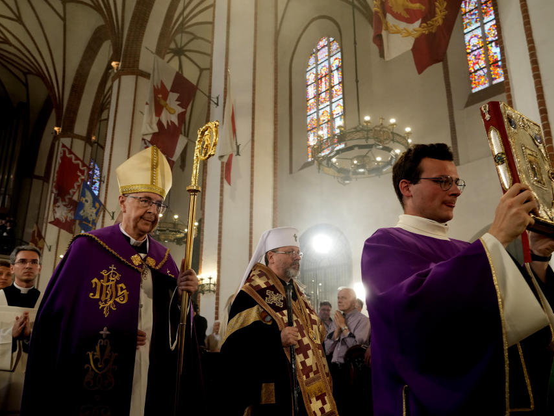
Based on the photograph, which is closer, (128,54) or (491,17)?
(491,17)

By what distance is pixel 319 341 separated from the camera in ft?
10.9

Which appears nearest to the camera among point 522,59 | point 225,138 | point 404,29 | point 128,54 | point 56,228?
point 522,59

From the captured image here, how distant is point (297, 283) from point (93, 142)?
13875 millimetres

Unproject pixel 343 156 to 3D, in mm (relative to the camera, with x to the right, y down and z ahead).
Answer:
(1567, -1205, 10224)

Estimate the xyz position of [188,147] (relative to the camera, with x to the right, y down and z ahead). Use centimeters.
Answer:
(-339, -231, 1665)

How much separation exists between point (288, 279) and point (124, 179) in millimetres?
1455

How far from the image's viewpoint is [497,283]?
1104 millimetres

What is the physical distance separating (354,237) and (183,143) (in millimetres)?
4432

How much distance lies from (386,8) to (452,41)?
5.04m

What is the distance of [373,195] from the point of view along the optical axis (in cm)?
988

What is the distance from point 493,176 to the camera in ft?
26.4

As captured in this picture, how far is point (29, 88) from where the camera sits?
1801cm

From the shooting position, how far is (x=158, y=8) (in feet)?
37.8

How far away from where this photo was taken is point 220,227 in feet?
23.9

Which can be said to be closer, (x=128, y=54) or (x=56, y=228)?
(x=128, y=54)

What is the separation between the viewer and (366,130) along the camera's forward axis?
25.4ft

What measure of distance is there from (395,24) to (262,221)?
3.65m

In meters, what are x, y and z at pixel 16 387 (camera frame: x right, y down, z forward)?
(-1.91, 1.32, 3.18)

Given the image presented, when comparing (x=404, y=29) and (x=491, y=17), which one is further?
(x=491, y=17)

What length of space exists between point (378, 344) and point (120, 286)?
5.60ft

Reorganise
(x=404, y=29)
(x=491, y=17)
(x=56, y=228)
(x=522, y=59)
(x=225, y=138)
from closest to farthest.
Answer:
(x=522, y=59), (x=404, y=29), (x=225, y=138), (x=491, y=17), (x=56, y=228)

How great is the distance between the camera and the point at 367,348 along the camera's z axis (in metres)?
4.22
